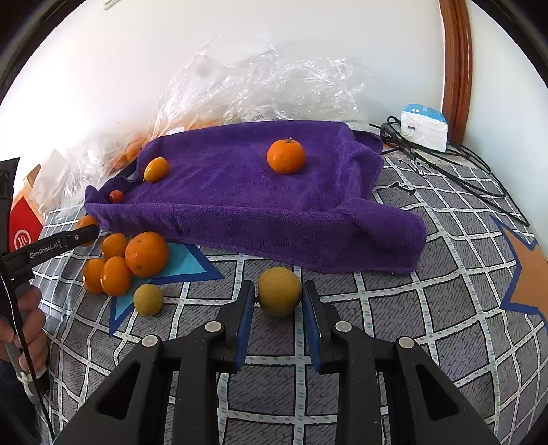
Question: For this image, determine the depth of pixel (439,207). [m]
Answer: 0.170m or so.

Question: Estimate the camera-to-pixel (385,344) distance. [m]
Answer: That's 0.067m.

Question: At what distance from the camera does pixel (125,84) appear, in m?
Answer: Roughly 0.326m.

